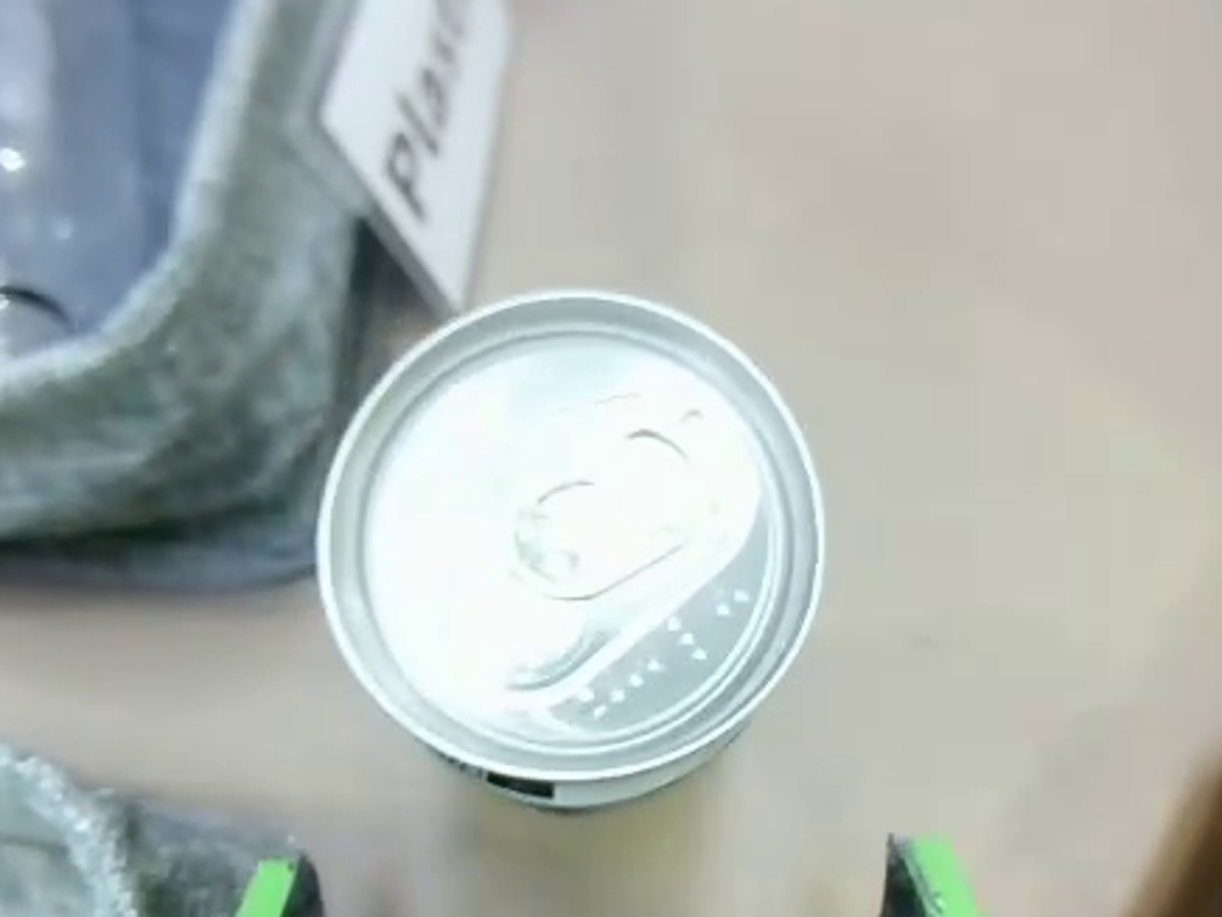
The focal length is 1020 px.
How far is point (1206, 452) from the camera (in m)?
0.253
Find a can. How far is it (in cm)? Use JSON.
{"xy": [567, 534], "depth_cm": 10.6}
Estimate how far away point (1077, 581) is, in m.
0.240
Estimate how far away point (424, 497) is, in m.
0.108
